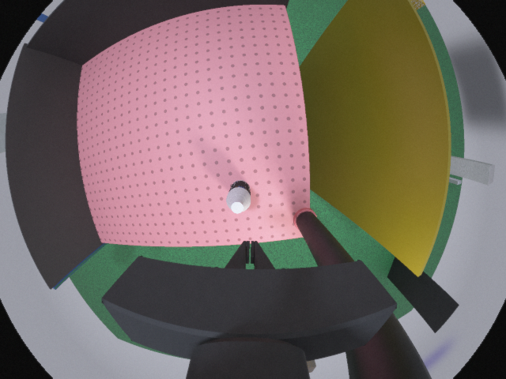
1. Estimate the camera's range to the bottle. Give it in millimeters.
439 mm
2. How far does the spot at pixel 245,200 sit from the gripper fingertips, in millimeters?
315 mm
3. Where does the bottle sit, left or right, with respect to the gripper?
left
